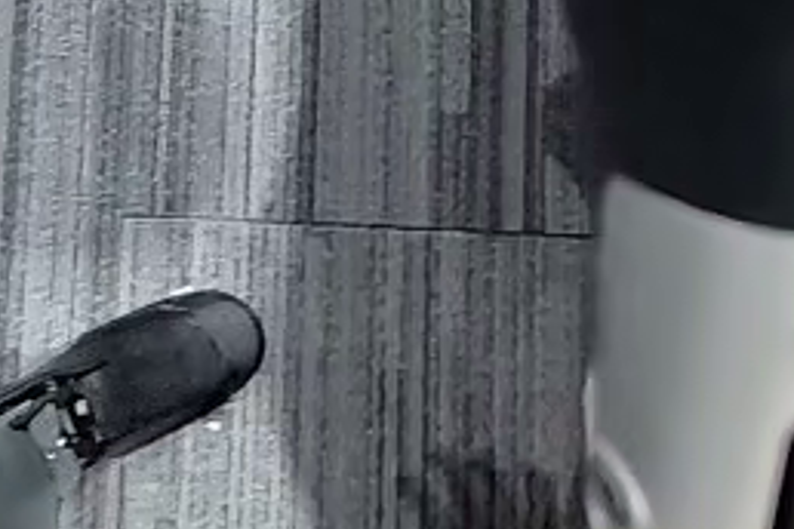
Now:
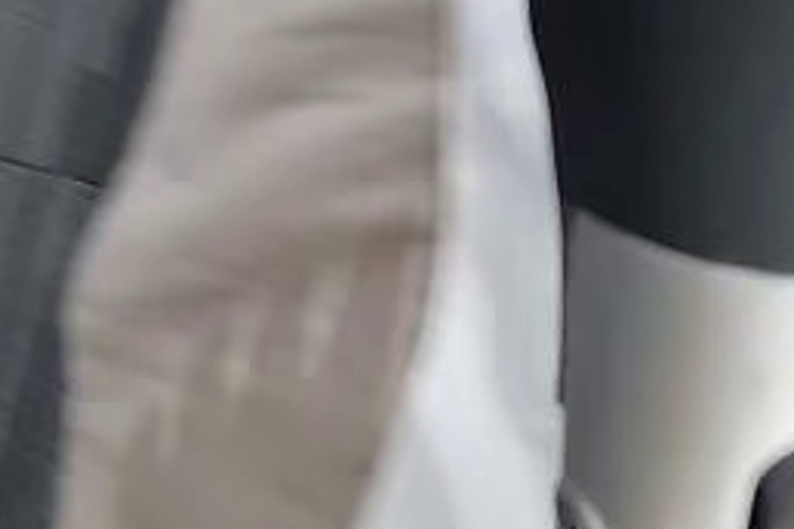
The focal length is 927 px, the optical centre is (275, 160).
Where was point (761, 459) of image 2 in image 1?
on the gripper
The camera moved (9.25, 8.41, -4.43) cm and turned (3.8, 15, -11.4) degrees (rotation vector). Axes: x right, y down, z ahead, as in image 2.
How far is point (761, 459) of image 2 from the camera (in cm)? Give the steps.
Same point in image 1: it moves with the camera, so can't triangulate
Depth by eye ≈ 6.4 cm
